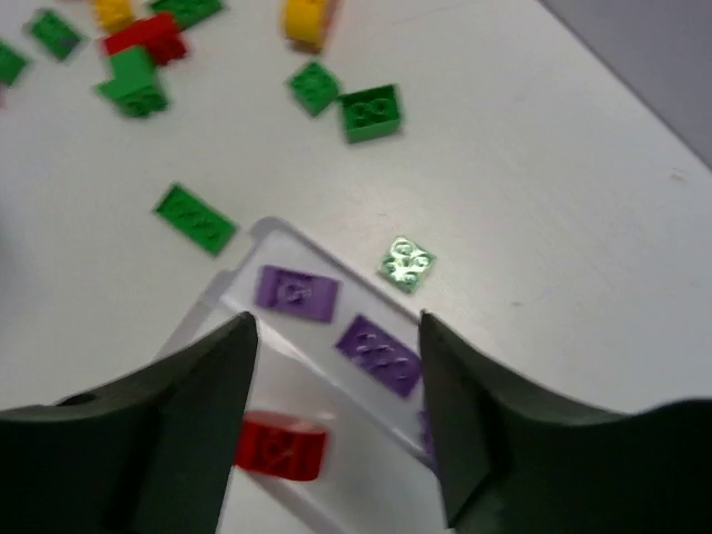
### Starting a slow downward pan at the top of the picture, which would a viewer see before the other: the green lego at (372, 114) or the green brick at (204, 225)?
the green lego

### To shift a zoomed-in viewing window from the green brick at (204, 225) over to the green lego at (372, 114), would the window move right or left?
right

### If only the left half of the picture were kept, would the green brick at (204, 225) be cropped out?
no

